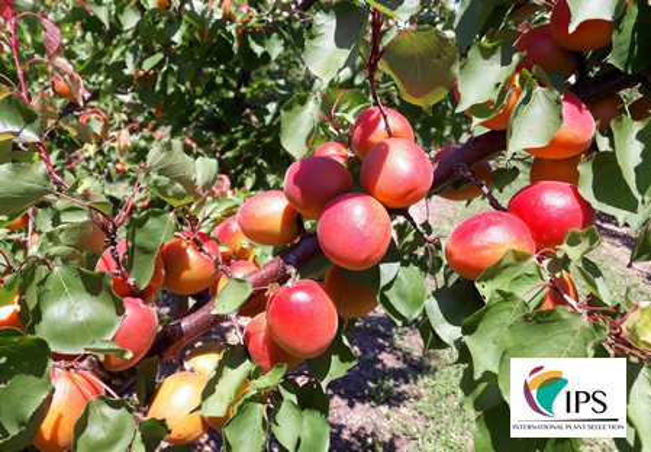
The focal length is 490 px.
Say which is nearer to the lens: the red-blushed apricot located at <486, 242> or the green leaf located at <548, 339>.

The green leaf is closer to the camera.

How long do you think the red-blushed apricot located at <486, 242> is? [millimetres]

Looks like 56 mm.

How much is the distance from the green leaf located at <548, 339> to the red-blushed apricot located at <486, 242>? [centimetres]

My estimate is 7.1 cm.

